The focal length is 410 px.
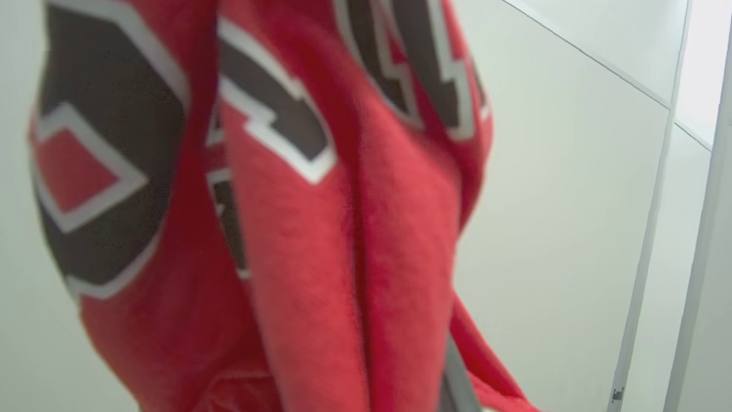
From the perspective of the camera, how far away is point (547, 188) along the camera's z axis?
2.759 ft

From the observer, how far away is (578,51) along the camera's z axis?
0.87 m

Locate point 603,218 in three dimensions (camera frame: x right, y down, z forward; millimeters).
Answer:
(562, 30, 928)

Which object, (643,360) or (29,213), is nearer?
(29,213)

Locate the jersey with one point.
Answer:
(295,193)

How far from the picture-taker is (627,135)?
0.95m

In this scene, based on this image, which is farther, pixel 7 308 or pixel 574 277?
pixel 574 277

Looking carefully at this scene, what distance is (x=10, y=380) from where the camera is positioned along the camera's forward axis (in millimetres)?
470

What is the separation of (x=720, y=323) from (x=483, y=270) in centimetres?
53.4

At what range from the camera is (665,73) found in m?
1.00

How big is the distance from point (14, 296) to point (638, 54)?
1.26m

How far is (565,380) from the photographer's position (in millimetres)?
897

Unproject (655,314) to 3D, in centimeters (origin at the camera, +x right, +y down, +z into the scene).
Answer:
(72.1, 26.8, 94.1)

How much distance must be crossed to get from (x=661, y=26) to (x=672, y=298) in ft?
2.21

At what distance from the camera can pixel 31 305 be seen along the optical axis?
0.48 metres

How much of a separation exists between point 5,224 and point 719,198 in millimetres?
1240

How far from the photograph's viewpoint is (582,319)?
35.98 inches
